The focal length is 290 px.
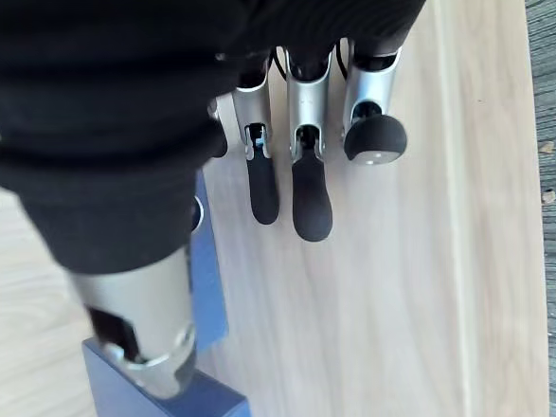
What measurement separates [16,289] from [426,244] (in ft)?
1.149

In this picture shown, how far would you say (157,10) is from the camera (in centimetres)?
3.6

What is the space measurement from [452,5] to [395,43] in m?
0.024

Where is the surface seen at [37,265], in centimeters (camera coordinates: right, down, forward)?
(-24.2, 5.8, 27.5)

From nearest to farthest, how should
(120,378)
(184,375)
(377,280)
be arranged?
(184,375), (377,280), (120,378)

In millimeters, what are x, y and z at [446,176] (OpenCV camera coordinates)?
(53, -10, 94)

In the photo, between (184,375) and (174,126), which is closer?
(174,126)

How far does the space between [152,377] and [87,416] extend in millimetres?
325

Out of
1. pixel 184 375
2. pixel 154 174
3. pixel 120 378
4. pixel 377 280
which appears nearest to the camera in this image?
pixel 154 174

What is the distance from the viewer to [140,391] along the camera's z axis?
0.198 m

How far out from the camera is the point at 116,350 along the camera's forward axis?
0.207 feet

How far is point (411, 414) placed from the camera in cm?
10.6

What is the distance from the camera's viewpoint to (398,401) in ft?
0.358

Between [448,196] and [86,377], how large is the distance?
377 mm

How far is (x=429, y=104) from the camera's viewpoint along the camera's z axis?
95mm

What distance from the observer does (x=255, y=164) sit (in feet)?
0.423

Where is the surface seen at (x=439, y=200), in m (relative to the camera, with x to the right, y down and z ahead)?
(0.052, -0.002, 0.095)

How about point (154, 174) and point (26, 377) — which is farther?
point (26, 377)

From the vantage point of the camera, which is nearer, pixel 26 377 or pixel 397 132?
pixel 397 132

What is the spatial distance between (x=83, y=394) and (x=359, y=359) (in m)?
0.325

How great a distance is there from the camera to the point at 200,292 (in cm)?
16.3

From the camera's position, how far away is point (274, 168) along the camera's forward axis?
0.138 metres

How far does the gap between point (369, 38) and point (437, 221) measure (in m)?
0.060
